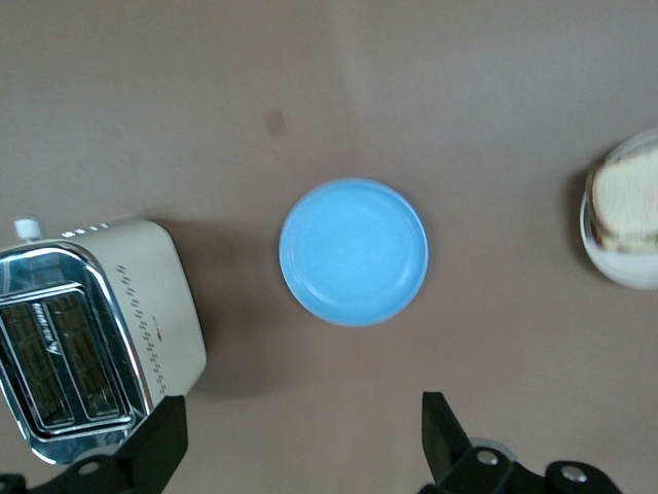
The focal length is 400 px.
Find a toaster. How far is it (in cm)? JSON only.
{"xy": [101, 340], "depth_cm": 40.7}
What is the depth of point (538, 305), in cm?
56.2
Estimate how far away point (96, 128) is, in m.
0.538
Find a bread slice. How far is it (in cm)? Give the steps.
Pixel: (622, 187)
Edges: (622, 156), (622, 250)
Span in the image = 250 − 156 = 94 px
Physical span ≈ 12.2 cm
Depth = focal length × physical span ÷ span in the image = 400 × 12.2 ÷ 94 = 51.9 cm
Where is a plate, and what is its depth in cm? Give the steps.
Pixel: (353, 244)
Edges: (280, 252), (427, 252)
Span in the image = 427 − 280 = 147 px
Physical span ≈ 19.9 cm
Depth = focal length × physical span ÷ span in the image = 400 × 19.9 ÷ 147 = 54.1 cm
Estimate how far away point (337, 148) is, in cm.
52.9
